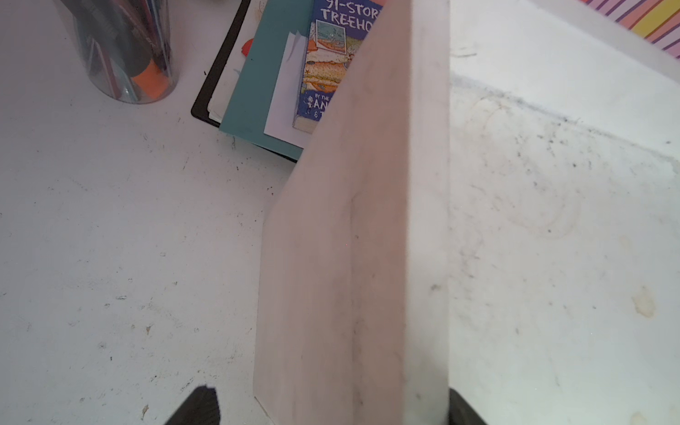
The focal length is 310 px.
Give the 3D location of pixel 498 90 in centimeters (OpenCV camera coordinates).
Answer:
(8.0, -5.7, 16.1)

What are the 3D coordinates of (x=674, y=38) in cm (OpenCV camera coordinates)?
(41.4, -20.1, 40.2)

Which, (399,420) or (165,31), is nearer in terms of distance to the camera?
(399,420)

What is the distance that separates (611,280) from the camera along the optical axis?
163 mm

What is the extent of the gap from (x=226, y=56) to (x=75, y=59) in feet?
0.485

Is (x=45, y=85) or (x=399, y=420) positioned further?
(x=45, y=85)

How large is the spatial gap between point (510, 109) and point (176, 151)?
305 mm

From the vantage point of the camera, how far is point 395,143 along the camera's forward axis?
9.5 centimetres

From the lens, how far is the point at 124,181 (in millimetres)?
296

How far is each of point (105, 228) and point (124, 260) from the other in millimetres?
34

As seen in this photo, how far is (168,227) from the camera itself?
0.980 feet

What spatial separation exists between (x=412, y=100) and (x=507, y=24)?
7.4 centimetres

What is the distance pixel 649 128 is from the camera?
0.610ft

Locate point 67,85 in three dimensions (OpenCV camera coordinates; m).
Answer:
(-0.266, -0.115, 0.302)

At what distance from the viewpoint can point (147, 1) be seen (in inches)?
9.95

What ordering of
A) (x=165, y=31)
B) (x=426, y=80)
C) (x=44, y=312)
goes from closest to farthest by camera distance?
(x=426, y=80) → (x=44, y=312) → (x=165, y=31)

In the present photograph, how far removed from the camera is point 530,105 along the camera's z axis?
17.0cm

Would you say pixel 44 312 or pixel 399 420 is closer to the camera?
pixel 399 420

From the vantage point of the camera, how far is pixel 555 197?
0.533 ft

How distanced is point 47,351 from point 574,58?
39.2cm

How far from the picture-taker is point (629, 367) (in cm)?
15.3

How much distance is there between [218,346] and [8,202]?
8.35 inches

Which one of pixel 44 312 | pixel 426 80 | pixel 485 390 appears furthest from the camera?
pixel 44 312
